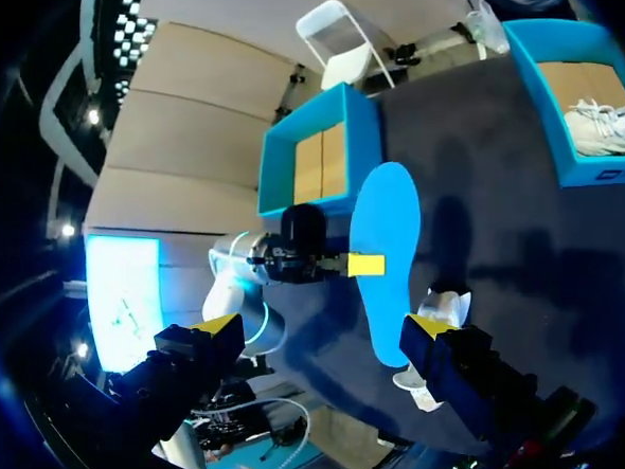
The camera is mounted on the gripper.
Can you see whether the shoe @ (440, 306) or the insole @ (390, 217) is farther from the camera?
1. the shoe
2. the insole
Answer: 1
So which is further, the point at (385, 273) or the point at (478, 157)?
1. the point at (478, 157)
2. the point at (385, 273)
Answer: 1
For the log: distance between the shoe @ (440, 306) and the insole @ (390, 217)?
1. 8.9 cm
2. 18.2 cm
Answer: 2
